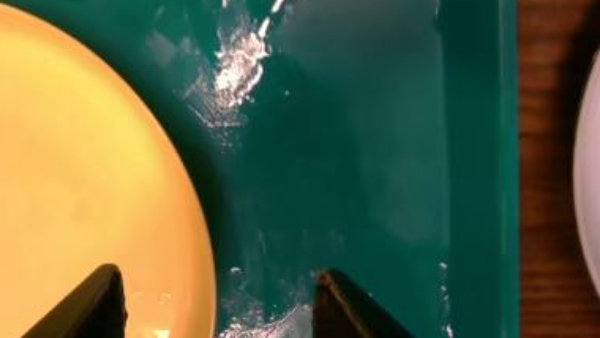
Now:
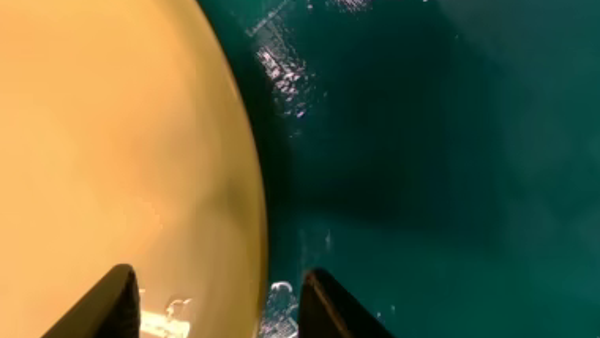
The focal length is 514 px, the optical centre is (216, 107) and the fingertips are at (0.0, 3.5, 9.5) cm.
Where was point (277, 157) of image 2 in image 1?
[215, 182]
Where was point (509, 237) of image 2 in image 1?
[374, 211]
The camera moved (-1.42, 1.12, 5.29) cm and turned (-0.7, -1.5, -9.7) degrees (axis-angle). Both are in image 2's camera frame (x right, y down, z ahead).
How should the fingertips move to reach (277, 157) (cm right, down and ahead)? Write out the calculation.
In image 1: (215, 182)
Lens distortion: small
Without the rotation = (215, 182) rotated by (0.7, 1.5, 9.7) degrees = (216, 176)
Parallax in x = 216 − 277 = -61 px
Pixels from centre = 216 − 216 = 0 px
Depth = (focal length × move right − pixels from centre × move ahead) ÷ parallax = (514 × (-1.42) − 0 × 5.29) ÷ (-61) = (-729.88 − 0) ÷ (-61) = -729.88 ÷ (-61) = 12.0 cm
Right of the camera = (x − centre x) × depth ÷ focal length = (277 − 216) × 12.0 ÷ 514 = 1.4 cm
Down from the camera = (y − centre y) × depth ÷ focal length = (157 − 107) × 12.0 ÷ 514 = 1.2 cm
Offset = (right, down, depth) − fingertips = (1.4, 1.2, 12.0) − (0.0, 3.5, 9.5) = (1.4, -2.3, 2.5) cm
Between the fingers? no
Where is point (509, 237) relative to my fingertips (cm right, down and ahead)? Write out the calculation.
In image 1: (374, 211)
Lens distortion: small
Without the rotation = (374, 211) rotated by (0.7, 1.5, 9.7) degrees = (369, 232)
Parallax in x = 369 − 509 = -140 px
Pixels from centre = 369 − 216 = 153 px
Depth = (focal length × move right − pixels from centre × move ahead) ÷ parallax = (514 × (-1.42) − 153 × 5.29) ÷ (-140) = (-729.88 − 809.37) ÷ (-140) = -1539.25 ÷ (-140) = 11.0 cm
Right of the camera = (x − centre x) × depth ÷ focal length = (509 − 216) × 11.0 ÷ 514 = 6.3 cm
Down from the camera = (y − centre y) × depth ÷ focal length = (237 − 107) × 11.0 ÷ 514 = 2.8 cm
Offset = (right, down, depth) − fingertips = (6.3, 2.8, 11.0) − (0.0, 3.5, 9.5) = (6.3, -0.7, 1.5) cm
Between the fingers? no
